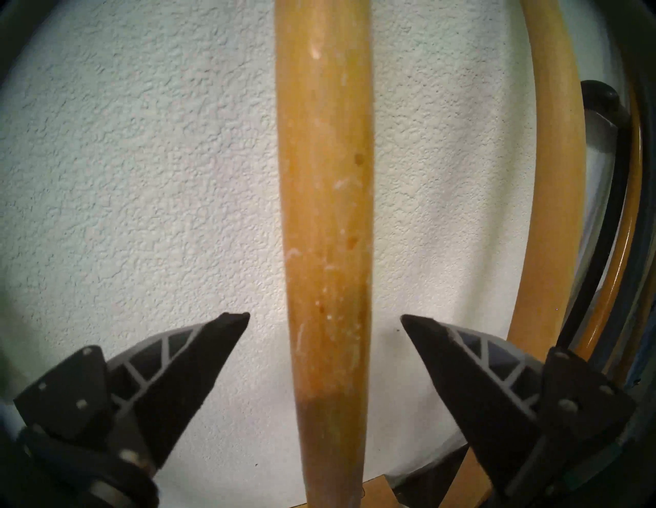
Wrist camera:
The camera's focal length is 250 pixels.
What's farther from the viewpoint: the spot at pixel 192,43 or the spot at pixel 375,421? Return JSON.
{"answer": "spot at pixel 375,421"}
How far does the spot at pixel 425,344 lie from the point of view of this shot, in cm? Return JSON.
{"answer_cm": 9.5}
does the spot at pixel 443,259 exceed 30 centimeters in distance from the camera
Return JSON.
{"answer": false}
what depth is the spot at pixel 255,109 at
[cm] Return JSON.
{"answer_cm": 12.0}
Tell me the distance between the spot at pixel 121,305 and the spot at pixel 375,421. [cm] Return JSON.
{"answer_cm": 32.0}
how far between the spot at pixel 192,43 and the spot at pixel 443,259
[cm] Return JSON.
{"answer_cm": 23.2}
